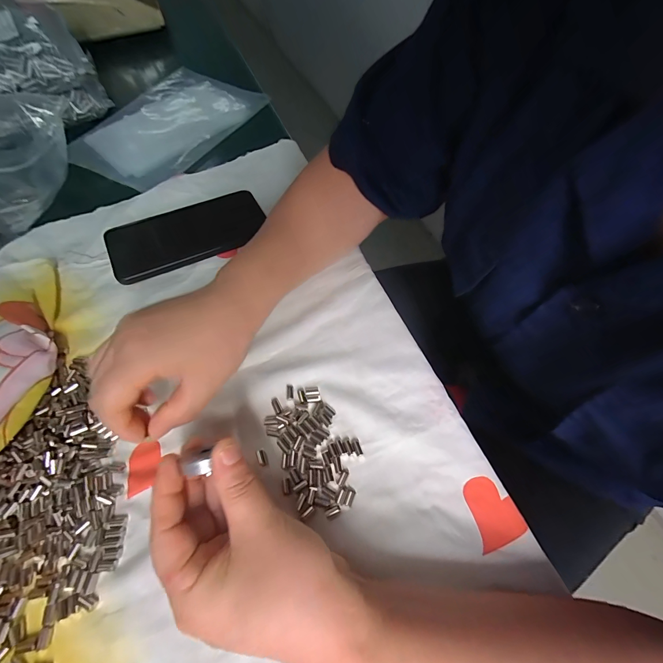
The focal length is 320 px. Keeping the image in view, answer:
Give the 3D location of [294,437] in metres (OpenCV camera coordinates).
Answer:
(-0.028, 0.081, 0.245)

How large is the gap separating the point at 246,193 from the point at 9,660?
0.418 meters

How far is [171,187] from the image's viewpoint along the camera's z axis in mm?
401

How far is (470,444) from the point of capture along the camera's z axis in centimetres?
24.2

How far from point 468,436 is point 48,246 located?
46.6cm

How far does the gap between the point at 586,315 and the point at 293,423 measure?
20.8 centimetres

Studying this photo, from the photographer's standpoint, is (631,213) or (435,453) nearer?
(631,213)

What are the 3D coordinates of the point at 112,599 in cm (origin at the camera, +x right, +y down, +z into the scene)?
(-13.7, 16.7, 19.9)

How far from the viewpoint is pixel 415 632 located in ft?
0.477

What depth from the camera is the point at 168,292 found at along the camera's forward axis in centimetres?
32.4

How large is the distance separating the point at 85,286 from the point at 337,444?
11.86 inches

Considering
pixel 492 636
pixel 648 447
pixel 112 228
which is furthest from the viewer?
pixel 112 228

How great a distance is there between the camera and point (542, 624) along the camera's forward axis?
157 millimetres

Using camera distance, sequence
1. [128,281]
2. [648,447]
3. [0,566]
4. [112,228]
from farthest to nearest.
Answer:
[112,228] → [128,281] → [0,566] → [648,447]

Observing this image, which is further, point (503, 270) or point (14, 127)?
point (14, 127)

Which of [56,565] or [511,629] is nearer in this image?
[511,629]

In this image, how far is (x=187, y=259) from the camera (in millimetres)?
327

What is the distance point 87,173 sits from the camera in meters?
0.433

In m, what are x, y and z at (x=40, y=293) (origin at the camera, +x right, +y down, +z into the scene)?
(-0.287, -0.037, 0.315)

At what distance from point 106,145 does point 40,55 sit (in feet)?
0.394

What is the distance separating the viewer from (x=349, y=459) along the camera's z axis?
0.784 ft

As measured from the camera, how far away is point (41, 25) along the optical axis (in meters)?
0.426

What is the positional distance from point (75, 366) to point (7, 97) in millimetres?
413
